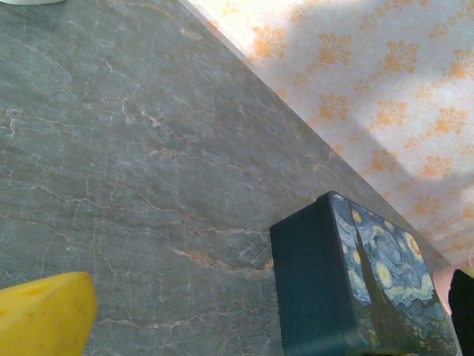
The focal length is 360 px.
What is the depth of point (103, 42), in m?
0.314
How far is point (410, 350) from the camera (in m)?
0.278
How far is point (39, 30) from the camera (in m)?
0.270
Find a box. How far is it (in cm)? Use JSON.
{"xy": [362, 287], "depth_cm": 27.4}
